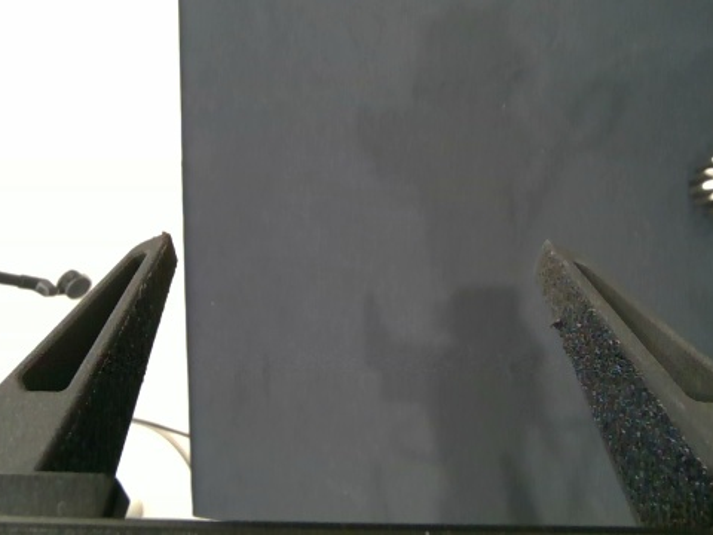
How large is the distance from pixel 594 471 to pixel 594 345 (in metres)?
0.306

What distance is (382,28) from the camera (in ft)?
1.295

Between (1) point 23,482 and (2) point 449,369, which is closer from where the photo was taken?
(1) point 23,482

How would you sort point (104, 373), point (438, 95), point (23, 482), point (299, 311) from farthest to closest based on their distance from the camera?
1. point (299, 311)
2. point (438, 95)
3. point (104, 373)
4. point (23, 482)

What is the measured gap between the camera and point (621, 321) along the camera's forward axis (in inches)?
3.90

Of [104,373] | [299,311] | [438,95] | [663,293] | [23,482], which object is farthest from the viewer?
[299,311]

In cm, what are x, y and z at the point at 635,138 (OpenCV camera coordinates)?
(19.2, -8.9, 35.0)

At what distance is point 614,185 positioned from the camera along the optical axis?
0.353 meters

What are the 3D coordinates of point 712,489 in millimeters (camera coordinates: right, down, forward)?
(50, 31, 72)

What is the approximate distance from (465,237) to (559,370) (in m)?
0.118

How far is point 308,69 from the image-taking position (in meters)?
0.409

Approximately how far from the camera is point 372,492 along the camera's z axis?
0.393m

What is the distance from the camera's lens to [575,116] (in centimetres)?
35.9

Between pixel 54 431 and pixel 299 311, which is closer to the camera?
pixel 54 431

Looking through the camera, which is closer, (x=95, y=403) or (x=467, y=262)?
(x=95, y=403)

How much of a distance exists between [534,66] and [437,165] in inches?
3.88

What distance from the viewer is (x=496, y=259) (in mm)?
372

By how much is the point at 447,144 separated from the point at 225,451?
325 millimetres

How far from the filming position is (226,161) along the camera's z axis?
0.427 m

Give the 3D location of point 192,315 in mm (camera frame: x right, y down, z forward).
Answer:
(-152, 45, 435)

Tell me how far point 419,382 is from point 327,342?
81 millimetres

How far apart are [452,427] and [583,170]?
213mm

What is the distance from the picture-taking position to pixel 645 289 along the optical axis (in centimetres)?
34.7
